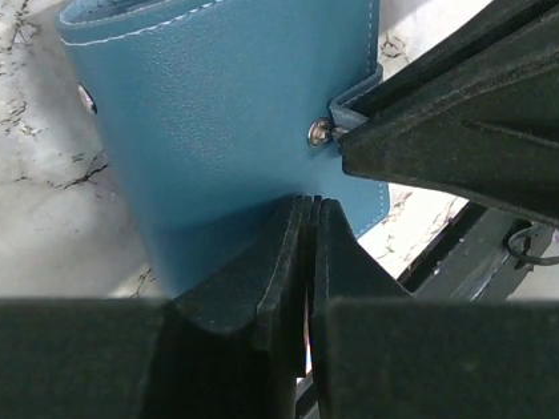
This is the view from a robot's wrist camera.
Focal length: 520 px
[INFO] lens-to-card holder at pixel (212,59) distance (centimetres): 10.8
[INFO] the card holder lateral position vs fingertips (centimetres): 1.9 left
